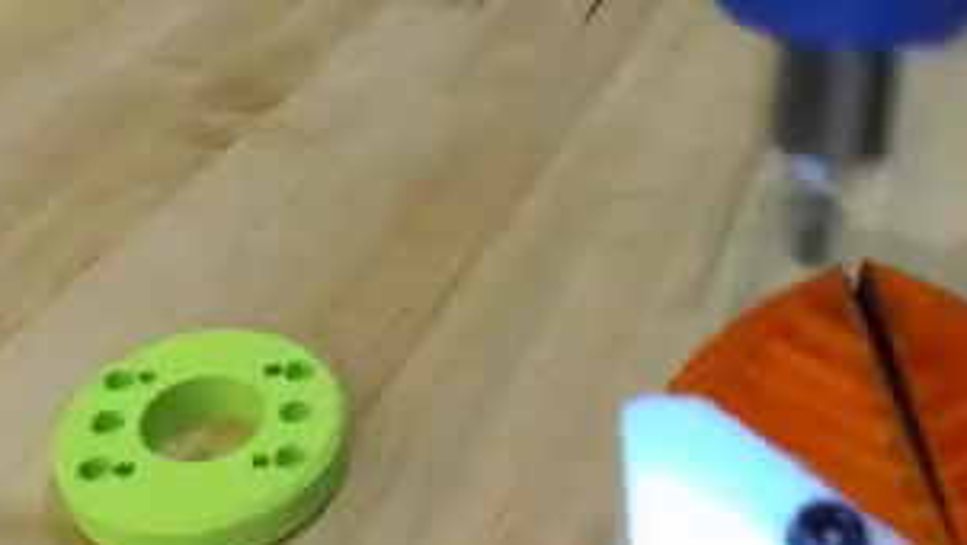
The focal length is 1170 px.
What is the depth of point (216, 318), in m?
0.43
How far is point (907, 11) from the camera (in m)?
0.09
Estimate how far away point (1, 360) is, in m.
0.41
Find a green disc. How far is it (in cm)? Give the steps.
Position in the image: (196, 437)
Edges: (56, 448), (341, 448)
Apparent span = 341 - 56 = 285 px
True span: about 8.5 cm
Distance = focal length * true span / apparent span = 1170 * 8.5 / 285 = 34.9 cm
